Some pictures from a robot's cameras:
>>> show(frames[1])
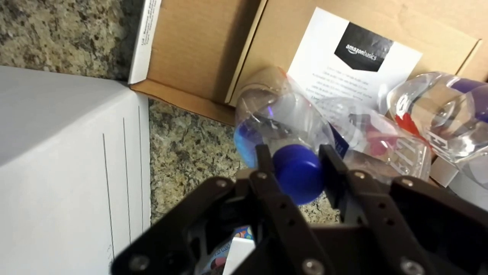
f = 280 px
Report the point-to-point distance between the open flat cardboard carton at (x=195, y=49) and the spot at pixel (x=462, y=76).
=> 31.7 centimetres
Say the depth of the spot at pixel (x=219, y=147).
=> 37.1 centimetres
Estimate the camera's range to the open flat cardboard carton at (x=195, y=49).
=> 31.8 centimetres
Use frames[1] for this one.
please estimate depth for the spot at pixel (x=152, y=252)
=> 8.2 centimetres
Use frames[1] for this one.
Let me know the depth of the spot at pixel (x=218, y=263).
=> 41.2 centimetres
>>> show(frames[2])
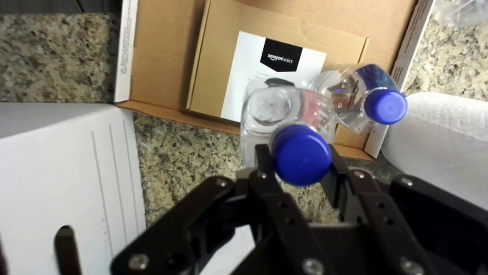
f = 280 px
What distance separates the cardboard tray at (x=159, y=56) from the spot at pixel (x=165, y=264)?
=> 39.4 centimetres
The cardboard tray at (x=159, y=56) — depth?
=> 42.4 centimetres
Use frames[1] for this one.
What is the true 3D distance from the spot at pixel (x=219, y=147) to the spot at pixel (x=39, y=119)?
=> 20.9 centimetres
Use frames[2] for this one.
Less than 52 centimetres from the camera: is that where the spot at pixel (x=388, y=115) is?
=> yes
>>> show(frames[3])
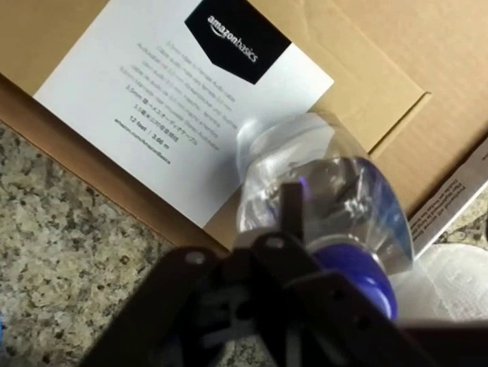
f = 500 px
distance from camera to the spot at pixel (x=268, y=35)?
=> 29.4 centimetres
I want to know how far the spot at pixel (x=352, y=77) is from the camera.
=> 29.8 centimetres
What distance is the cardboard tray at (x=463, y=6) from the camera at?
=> 30.6 centimetres
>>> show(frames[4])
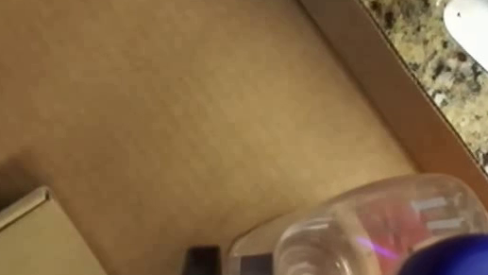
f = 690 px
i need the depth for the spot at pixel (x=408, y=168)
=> 32.0 centimetres
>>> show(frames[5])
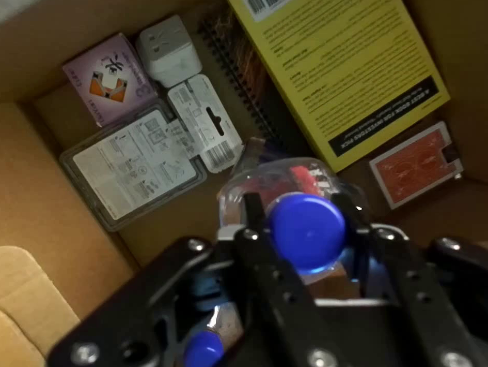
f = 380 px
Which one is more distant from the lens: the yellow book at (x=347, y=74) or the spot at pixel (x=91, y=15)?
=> the yellow book at (x=347, y=74)
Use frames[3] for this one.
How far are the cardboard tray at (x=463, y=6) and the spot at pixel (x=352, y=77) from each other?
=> 9.1 centimetres
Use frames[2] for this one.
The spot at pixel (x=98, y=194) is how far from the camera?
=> 35.0 centimetres
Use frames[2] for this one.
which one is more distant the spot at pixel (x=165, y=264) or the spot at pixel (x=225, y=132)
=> the spot at pixel (x=225, y=132)
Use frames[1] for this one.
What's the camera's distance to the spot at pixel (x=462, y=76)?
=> 33.2 centimetres
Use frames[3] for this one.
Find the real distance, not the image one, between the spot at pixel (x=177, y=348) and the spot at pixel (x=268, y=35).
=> 22.6 centimetres
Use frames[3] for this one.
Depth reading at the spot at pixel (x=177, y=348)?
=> 10.5 centimetres
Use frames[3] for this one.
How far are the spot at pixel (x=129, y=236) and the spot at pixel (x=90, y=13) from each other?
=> 15.2 centimetres
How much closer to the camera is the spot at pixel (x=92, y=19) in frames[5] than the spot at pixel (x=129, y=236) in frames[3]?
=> 9.8 centimetres
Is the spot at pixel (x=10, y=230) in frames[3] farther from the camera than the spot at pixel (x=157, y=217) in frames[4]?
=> yes
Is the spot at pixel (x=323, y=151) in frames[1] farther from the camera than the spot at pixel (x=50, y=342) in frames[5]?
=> no
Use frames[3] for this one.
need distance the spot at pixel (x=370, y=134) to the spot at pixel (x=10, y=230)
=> 25.4 centimetres
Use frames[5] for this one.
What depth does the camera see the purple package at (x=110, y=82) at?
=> 33.6 centimetres
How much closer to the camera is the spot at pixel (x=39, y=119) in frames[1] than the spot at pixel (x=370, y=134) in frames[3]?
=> 11.3 centimetres
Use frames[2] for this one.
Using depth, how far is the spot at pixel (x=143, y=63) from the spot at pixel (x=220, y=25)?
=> 13.5 centimetres
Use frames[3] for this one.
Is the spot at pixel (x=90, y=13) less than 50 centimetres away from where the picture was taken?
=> yes
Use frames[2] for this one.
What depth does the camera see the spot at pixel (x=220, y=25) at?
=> 38.8 centimetres
